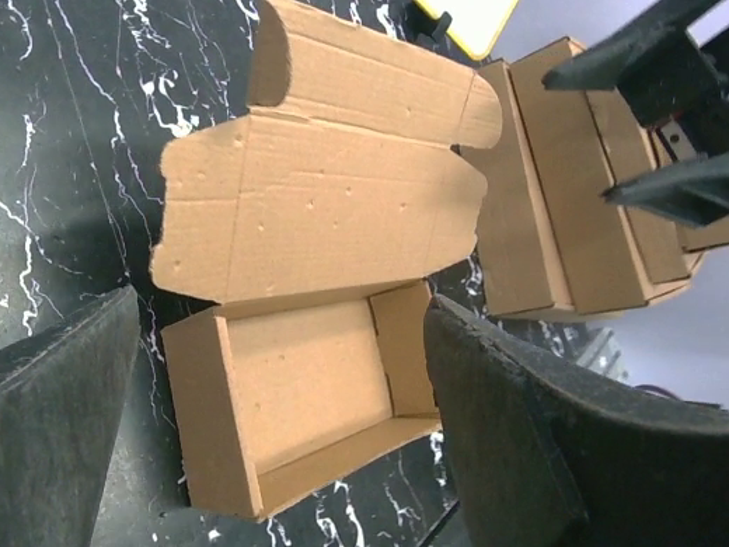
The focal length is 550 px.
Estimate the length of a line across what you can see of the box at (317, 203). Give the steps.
True size ≈ 22.9 cm
Edges: (252, 518), (355, 26)
Size in the image = √((355 − 252)² + (518 − 26)²) = 503 px
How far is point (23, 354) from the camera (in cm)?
9.6
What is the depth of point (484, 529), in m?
0.10
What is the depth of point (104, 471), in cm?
12.3
